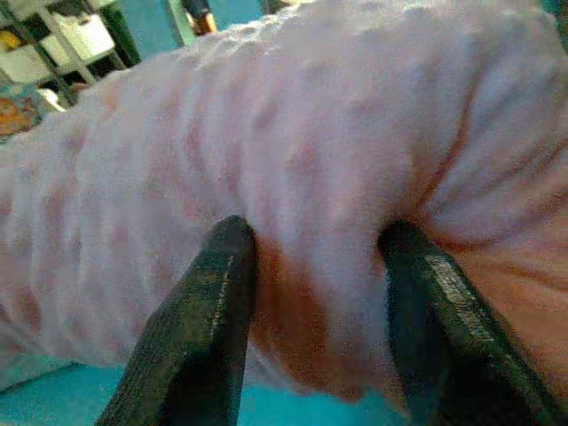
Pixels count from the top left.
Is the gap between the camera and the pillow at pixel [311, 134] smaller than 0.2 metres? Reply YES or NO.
YES.
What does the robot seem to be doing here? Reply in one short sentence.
It seems to be gripping a soft, bumpy piece of bedding or a cushion.
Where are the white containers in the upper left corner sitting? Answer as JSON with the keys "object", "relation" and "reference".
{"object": "white containers", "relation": "on", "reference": "shelving rack"}
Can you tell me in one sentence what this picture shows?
Two dark gripper fingers press into a large, pale pinkish, bumpy fabric item above a turquoise surface, with shelving holding light-coloured containers in the background.
